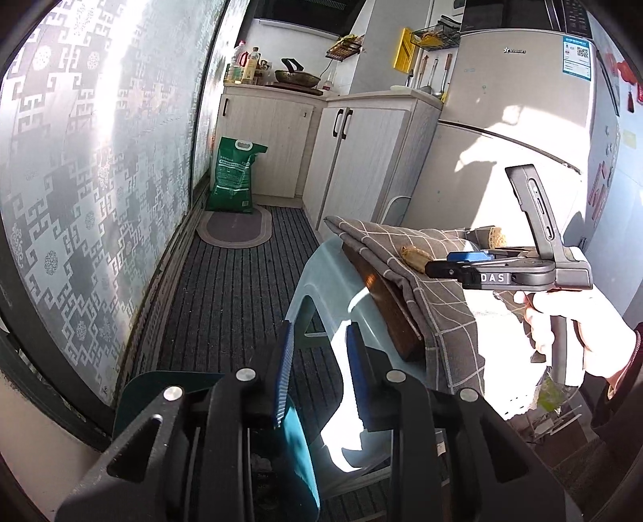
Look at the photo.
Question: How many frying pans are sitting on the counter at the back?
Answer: There is one pan on the counter.

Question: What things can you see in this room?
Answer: I can see a silver fridge, pale cabinets, a pan, some bottles, a green bag, a floor mat, a plastic stool, a checked cloth, a patterned glass panel and a hand holding a black gripper device.

Question: Is pixel column 425, row 78 less than 740 mm away from where the picture was taken? Yes or no?
Answer: No.

Question: Does the pale green plastic stool located at column 322, row 276 sit beyond the 140 mm mark from the camera? Yes or no?
Answer: Yes.

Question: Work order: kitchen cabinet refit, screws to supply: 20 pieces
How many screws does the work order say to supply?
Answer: 20 pieces

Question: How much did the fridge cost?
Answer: I can't tell the fridge's price from a photo.

